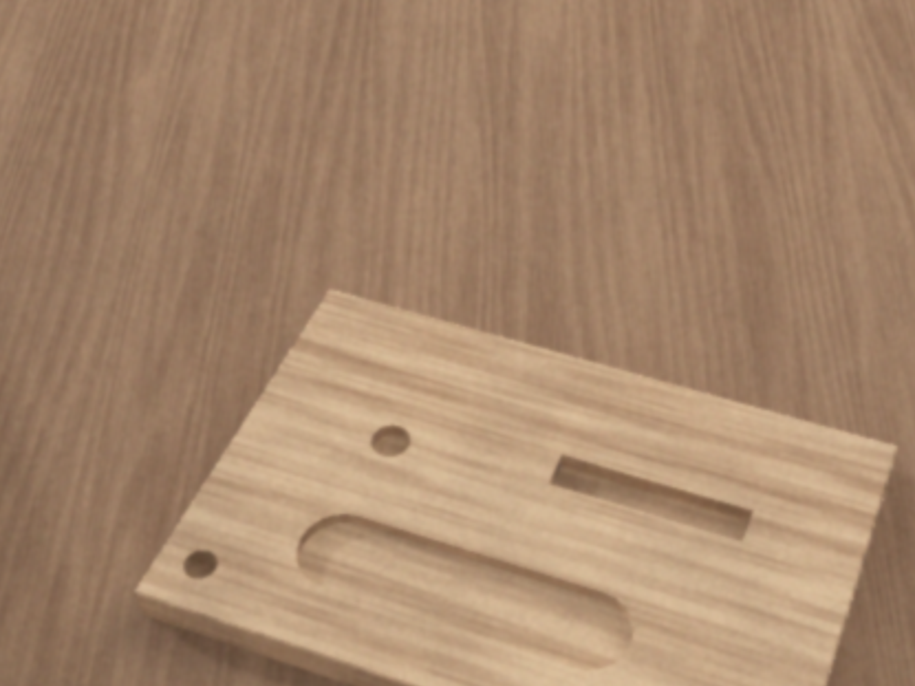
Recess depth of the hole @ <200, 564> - 0.2 inches
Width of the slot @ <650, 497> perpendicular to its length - 0.4 inches
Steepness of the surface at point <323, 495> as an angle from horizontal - 0 deg
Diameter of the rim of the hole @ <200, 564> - 0.3 inches
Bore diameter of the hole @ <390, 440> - 0.4 inches
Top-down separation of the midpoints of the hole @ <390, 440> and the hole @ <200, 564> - 2.1 inches
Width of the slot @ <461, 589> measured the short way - 0.8 inches
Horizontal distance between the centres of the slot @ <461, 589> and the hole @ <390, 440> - 1.8 inches
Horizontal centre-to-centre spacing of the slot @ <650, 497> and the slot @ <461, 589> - 1.9 inches
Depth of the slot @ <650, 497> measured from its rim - 0.2 inches
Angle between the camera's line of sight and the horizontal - 48 deg
